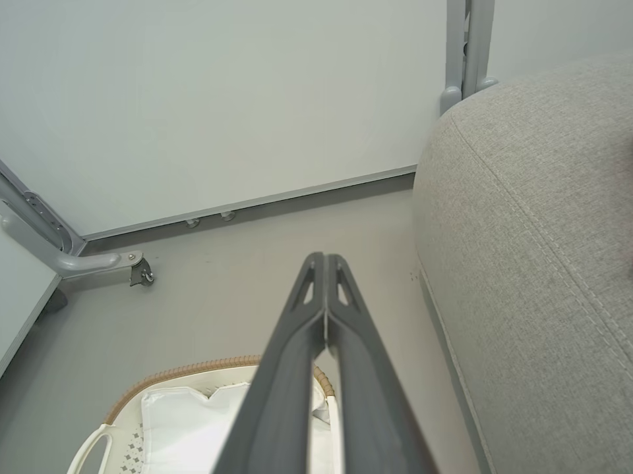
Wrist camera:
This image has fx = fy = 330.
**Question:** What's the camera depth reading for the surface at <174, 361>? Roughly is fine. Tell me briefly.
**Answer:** Close to 0.63 m.

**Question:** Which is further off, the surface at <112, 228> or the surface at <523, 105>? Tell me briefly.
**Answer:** My answer is the surface at <112, 228>.

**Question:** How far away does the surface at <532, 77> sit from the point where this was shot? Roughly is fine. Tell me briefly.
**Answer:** 0.35 m or so.

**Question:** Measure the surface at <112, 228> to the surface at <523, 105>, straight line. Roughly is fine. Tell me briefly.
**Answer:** It's about 0.94 m.

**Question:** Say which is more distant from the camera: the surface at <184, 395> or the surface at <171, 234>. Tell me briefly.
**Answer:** The surface at <171, 234> lies farther out.

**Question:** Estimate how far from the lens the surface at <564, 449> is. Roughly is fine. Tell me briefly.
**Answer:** The surface at <564, 449> sits about 0.19 m away.

